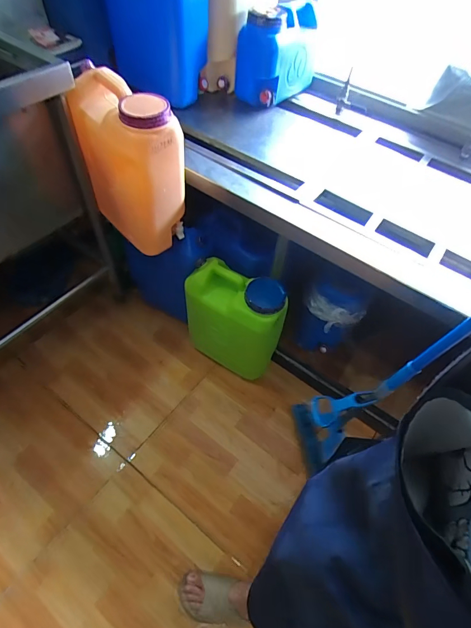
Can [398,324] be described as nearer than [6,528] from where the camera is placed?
No

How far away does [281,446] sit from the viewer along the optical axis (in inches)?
49.35

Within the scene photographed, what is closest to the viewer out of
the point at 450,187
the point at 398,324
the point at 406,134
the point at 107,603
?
the point at 107,603

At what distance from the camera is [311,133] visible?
4.155 ft

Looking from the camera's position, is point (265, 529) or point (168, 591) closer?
point (168, 591)

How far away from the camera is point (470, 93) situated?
1.198 m

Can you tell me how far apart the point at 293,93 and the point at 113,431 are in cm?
140.8

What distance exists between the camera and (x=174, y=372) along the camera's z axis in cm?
139.3

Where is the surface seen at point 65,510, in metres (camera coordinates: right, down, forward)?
(-0.514, 0.594, 1.097)

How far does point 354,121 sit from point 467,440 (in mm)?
1417

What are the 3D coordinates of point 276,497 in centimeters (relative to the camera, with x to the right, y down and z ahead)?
(13.1, 58.3, 115.2)

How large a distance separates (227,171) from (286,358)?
76.9cm

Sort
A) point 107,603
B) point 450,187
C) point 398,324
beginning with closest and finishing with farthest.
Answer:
point 107,603 < point 450,187 < point 398,324

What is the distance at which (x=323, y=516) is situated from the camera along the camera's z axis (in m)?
0.561

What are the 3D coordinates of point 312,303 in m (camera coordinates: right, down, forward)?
(0.271, -0.038, 1.266)

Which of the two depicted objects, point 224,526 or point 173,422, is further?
point 173,422

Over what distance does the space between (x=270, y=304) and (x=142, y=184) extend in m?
0.478

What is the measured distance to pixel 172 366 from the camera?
1.412 metres

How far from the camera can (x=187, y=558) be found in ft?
3.400

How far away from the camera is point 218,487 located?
115.8 centimetres

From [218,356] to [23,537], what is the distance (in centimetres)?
81.0

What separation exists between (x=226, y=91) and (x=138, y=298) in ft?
2.814

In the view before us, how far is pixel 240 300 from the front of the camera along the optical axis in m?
1.125
